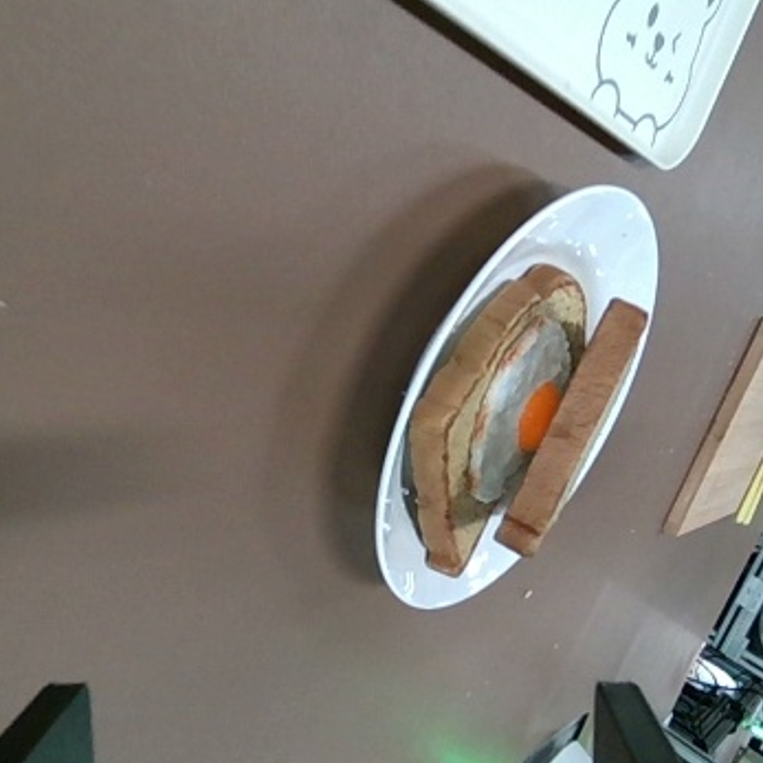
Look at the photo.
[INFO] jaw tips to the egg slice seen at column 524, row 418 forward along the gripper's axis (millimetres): 231
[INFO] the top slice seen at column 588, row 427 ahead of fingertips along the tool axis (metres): 0.19
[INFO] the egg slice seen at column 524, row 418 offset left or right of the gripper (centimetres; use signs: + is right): 7
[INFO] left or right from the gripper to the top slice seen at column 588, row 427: right
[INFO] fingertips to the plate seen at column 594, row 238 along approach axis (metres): 0.26
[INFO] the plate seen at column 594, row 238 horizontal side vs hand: right
